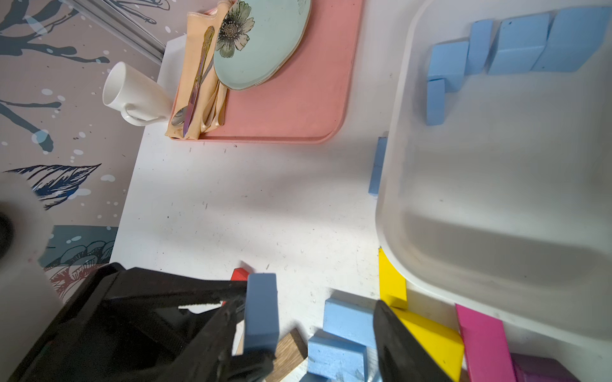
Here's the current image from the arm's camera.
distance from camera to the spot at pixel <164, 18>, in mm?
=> The camera is 503mm from the spot at pixel <164, 18>.
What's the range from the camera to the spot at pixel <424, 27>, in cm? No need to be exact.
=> It's about 19cm away.
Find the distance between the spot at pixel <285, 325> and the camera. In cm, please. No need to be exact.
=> Around 26cm.
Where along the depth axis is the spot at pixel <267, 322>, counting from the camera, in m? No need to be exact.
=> Maybe 0.10m.
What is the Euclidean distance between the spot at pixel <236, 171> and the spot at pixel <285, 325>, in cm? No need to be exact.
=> Close to 22cm.
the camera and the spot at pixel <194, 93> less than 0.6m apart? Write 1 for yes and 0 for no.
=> 1
